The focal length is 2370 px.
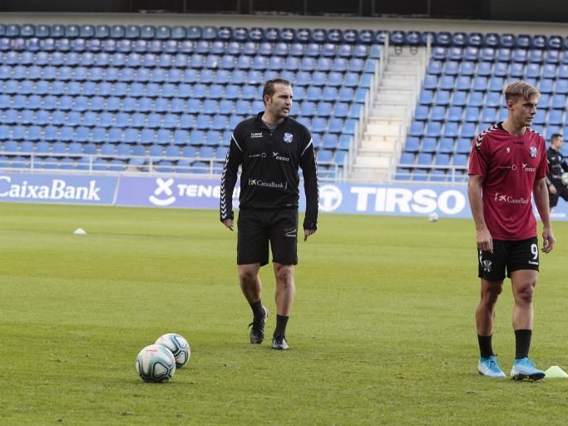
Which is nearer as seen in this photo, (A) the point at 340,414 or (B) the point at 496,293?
(A) the point at 340,414

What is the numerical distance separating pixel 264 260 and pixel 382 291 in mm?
8887

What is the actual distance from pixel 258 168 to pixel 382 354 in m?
2.06

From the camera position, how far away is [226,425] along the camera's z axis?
41.5ft

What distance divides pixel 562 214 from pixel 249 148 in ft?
173

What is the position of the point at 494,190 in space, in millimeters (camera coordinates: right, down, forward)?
(1453, -158, 16390)

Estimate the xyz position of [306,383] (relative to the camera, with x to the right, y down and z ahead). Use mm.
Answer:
(147, 1118, 15531)

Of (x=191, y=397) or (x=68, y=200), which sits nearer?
(x=191, y=397)

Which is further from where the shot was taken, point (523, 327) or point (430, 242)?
point (430, 242)

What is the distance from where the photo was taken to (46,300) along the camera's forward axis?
24.8m

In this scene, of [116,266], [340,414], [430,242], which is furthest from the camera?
[430,242]

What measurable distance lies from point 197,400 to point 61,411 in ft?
4.06

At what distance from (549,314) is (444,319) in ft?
4.78

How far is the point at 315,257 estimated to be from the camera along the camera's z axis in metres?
39.2

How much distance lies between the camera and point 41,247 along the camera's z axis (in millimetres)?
39938

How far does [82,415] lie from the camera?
42.5 feet

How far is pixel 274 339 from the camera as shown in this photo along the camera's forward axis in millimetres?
19094

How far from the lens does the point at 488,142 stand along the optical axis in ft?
53.5

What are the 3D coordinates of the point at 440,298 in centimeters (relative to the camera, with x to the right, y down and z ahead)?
(181, 99, 2744)

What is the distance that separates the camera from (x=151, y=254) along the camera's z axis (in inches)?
1517

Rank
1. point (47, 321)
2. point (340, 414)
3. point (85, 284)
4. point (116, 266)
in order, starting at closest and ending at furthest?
1. point (340, 414)
2. point (47, 321)
3. point (85, 284)
4. point (116, 266)

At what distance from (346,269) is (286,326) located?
47.1 ft

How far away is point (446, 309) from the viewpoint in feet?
82.6
